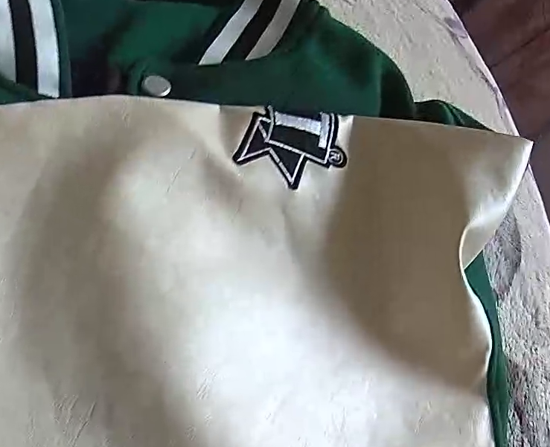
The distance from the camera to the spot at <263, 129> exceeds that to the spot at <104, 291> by 6 cm.
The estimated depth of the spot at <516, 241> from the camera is 39 cm.
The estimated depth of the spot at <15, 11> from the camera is 19 cm.
